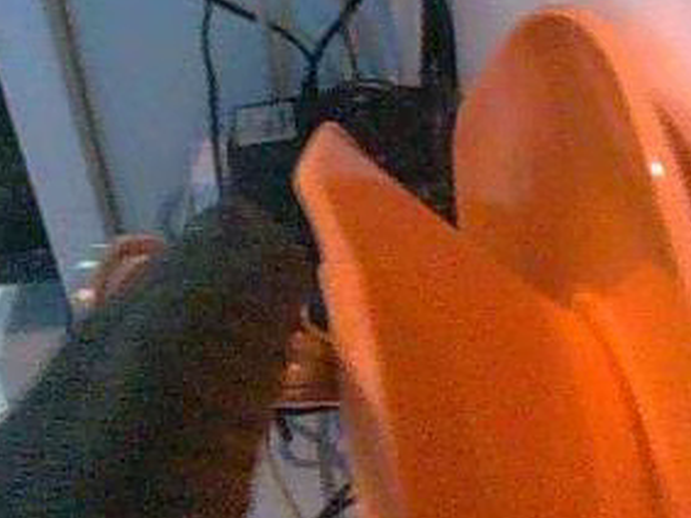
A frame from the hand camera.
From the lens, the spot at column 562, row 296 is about 25.9 cm away.
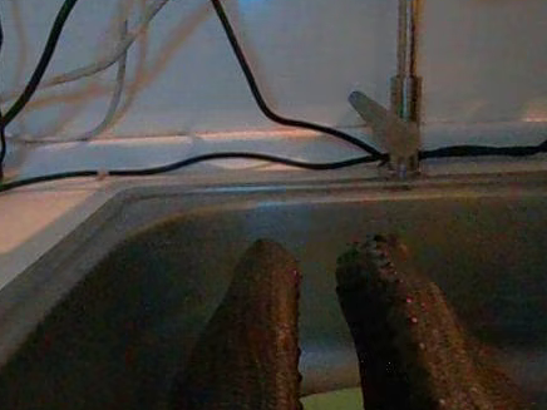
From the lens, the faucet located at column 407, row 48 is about 42.2 cm away.
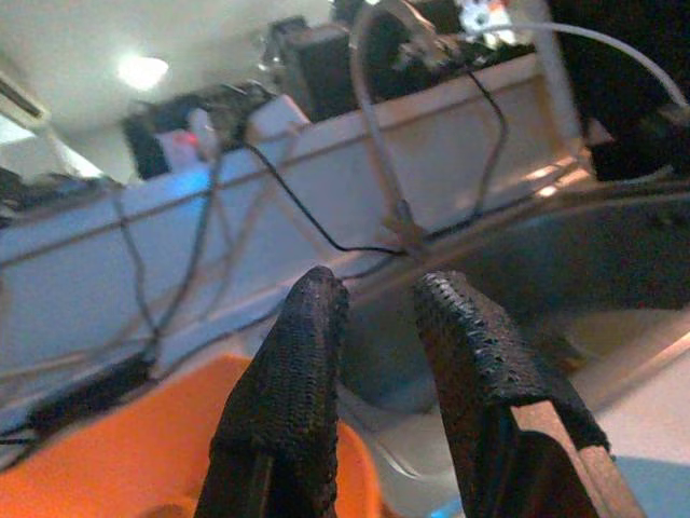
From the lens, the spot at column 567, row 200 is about 66.5 cm away.
